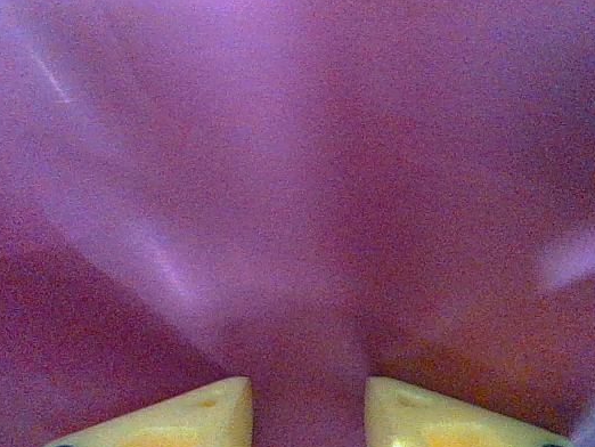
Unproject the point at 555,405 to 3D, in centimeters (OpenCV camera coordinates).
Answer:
(4.9, 3.5, 8.3)

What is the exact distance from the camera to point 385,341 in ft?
0.280

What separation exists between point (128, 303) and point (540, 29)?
89 mm

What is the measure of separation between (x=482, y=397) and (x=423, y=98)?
0.058 metres

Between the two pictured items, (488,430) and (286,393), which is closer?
(488,430)

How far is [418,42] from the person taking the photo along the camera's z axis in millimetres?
73

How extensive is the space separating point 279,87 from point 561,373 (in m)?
0.073

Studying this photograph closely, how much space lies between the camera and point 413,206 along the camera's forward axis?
0.079 metres

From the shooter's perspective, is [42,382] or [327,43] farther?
[42,382]

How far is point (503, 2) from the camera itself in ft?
0.226

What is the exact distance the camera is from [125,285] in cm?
9.1

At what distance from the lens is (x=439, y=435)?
2.75 inches

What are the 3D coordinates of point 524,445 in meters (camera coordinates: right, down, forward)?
(0.033, 0.032, 0.063)

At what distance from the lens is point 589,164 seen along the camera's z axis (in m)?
0.071

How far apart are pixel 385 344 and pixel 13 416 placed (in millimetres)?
81

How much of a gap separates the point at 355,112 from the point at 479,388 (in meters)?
0.058

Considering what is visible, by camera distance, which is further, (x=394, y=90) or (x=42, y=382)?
(x=42, y=382)

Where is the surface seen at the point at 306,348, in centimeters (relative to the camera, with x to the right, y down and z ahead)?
(0.2, 2.4, 8.7)

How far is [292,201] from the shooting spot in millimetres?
81

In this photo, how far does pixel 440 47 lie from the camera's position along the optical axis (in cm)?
7.2

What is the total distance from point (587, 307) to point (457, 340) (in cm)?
2.3
